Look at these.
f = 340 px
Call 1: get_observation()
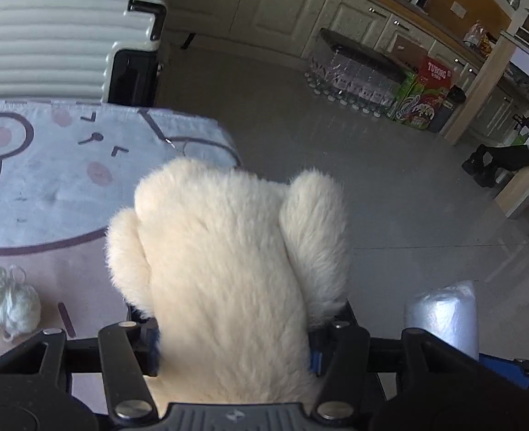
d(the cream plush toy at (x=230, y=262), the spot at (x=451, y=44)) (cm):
199.8
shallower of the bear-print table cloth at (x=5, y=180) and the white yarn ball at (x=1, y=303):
white yarn ball
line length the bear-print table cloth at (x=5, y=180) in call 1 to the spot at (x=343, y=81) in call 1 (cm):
124.3
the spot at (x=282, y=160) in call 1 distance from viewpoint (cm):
88.6
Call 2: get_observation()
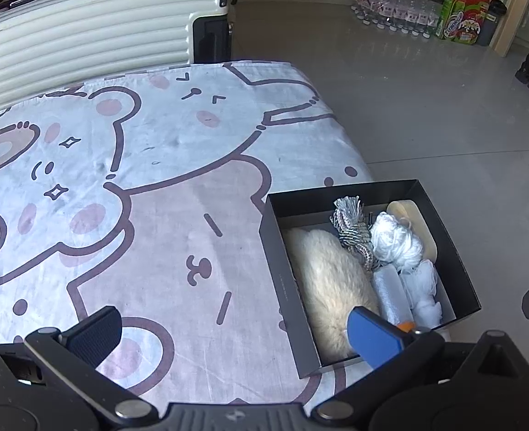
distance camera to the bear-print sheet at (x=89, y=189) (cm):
40.8
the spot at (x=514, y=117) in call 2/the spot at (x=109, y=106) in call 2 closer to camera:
spot at (x=109, y=106) in call 2
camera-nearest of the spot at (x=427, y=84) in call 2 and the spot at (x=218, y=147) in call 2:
spot at (x=218, y=147) in call 2
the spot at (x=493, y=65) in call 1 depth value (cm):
137.0
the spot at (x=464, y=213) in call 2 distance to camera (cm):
68.9
